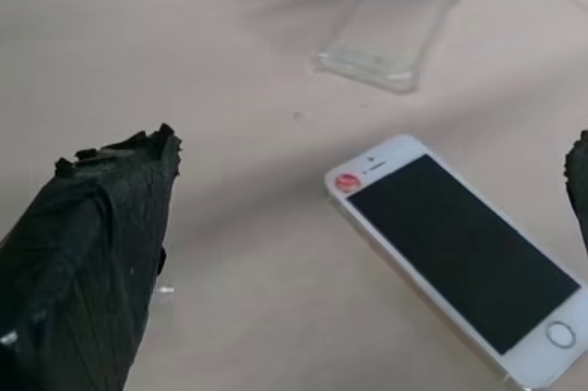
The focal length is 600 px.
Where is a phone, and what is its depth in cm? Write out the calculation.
Location: (461, 253)
Opposite edges: (366, 151), (576, 360)
Size in the image = √((576 - 366)² + (360 - 151)²) = 296 px
Physical size ≈ 11.7 cm
Depth = focal length · physical size / size in the image = 600 · 11.7 / 296 = 23.7 cm
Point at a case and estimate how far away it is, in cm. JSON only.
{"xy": [389, 26], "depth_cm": 34.8}
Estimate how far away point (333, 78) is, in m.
0.320
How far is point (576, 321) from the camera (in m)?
0.217
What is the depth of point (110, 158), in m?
0.084
